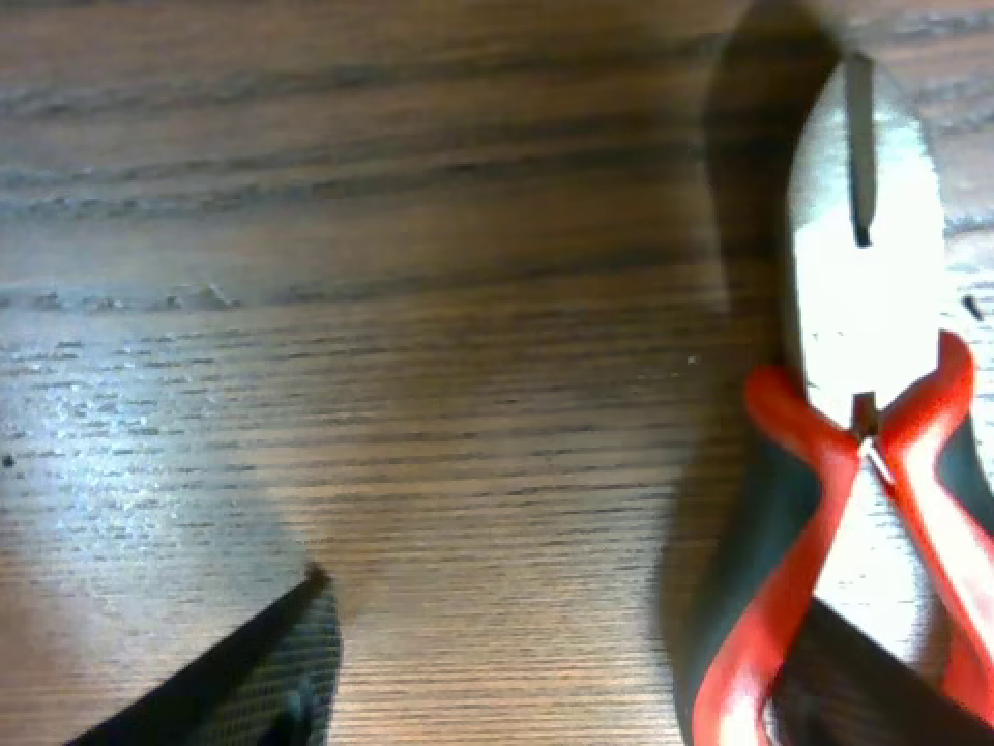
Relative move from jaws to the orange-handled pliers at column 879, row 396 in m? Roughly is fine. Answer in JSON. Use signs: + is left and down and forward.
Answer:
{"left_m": -0.03, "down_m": -0.04, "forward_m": -0.01}
